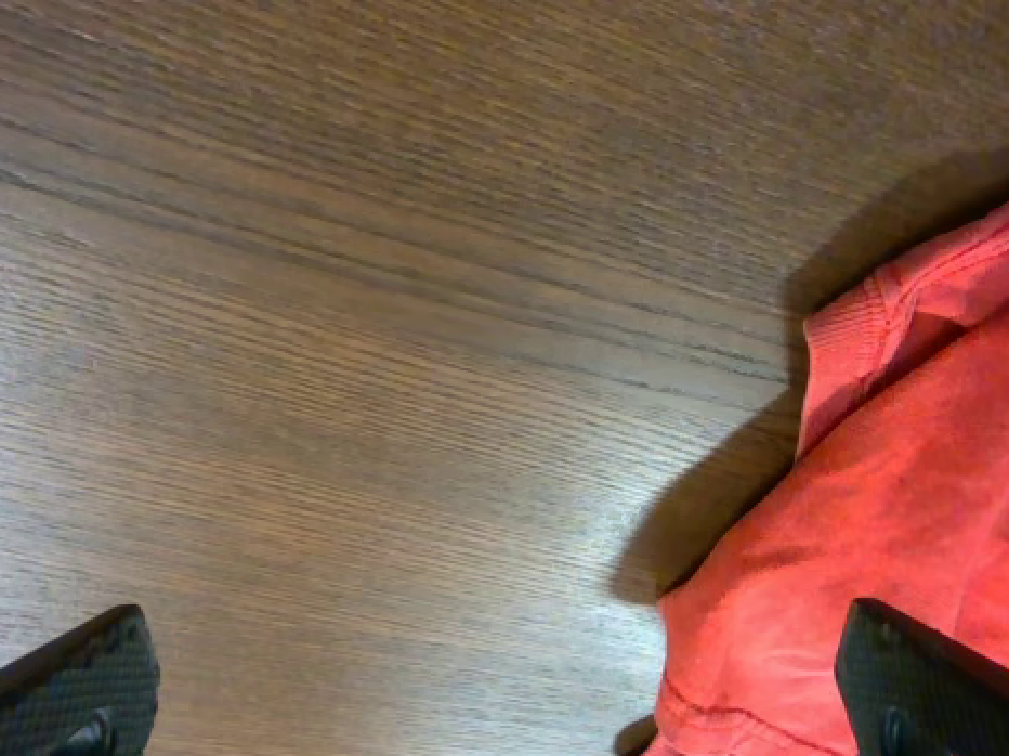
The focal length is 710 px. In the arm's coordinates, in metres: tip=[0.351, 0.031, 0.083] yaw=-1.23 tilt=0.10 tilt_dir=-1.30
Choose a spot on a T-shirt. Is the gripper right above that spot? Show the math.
T-shirt: pixel (979, 501)
Spot straight below the gripper: (464, 358)
Gap right in the image: about 0.129 m
Gap up in the image: about -0.031 m
Image right, in the arm's axes = (cos(yaw), sin(yaw)) = (cos(-1.23), sin(-1.23)) = (0.334, -0.942)
Image up, in the arm's axes = (-sin(yaw), cos(yaw)) = (0.942, 0.334)
Move = gap right * image right + gap up * image up = 0.129 * (0.334, -0.942) + (-0.031) * (0.942, 0.334) = (0.014, -0.132) m
Target = tip + move = (0.351, 0.031) + (0.014, -0.132) = (0.365, -0.101) m
Distance to move = sqrt(0.014^2 + (-0.132)^2) = 0.133 m
Lined up (within 0.02 m)? 0.133 >= 0.02, so no
